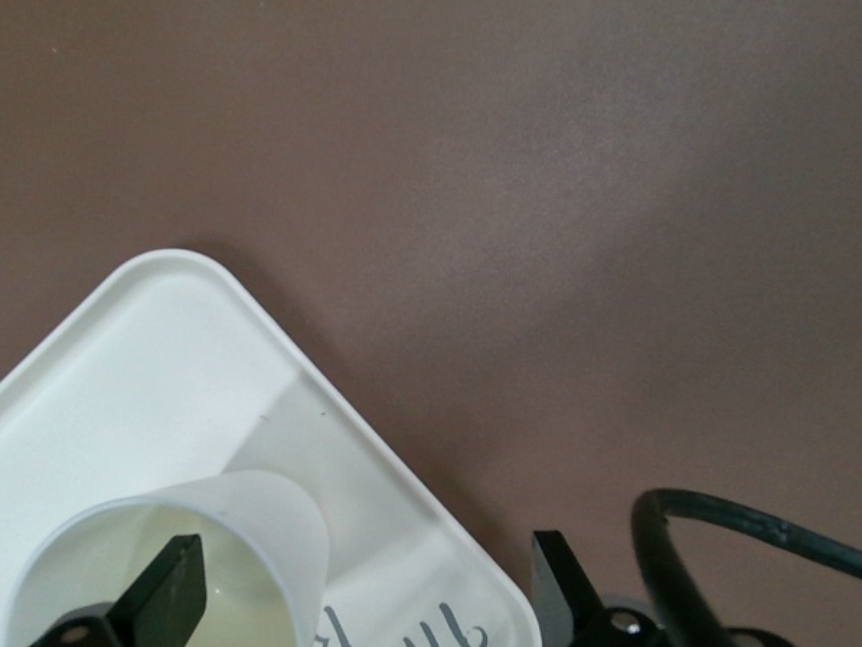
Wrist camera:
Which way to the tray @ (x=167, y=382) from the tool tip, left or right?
left

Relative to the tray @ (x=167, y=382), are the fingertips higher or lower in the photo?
lower

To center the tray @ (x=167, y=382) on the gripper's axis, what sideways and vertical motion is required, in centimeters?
left by 8 cm; up by 4 cm

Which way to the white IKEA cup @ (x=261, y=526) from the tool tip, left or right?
left

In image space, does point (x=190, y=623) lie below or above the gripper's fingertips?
below

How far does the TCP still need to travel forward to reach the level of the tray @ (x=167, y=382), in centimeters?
6 cm

